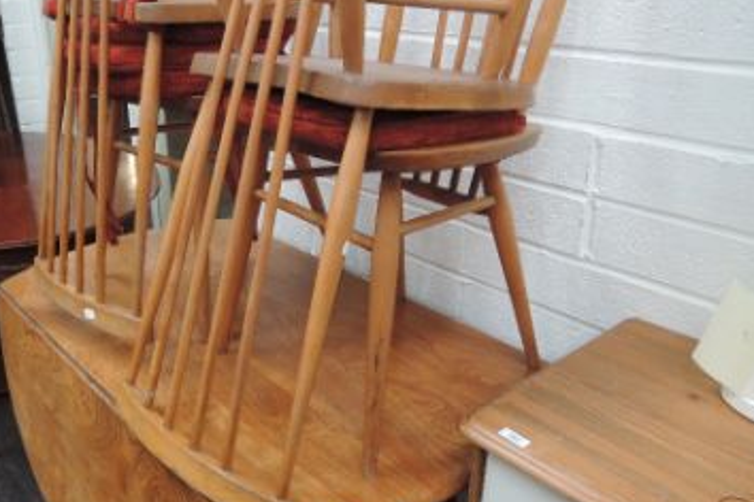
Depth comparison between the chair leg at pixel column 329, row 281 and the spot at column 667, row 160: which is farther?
the spot at column 667, row 160
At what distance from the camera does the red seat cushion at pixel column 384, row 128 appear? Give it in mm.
~1089 millimetres
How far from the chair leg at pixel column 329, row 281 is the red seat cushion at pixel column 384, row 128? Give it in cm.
~19.3 centimetres
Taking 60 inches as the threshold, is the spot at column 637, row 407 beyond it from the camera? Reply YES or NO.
NO
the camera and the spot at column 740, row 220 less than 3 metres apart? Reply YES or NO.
YES
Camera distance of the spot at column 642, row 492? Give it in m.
~1.025 metres
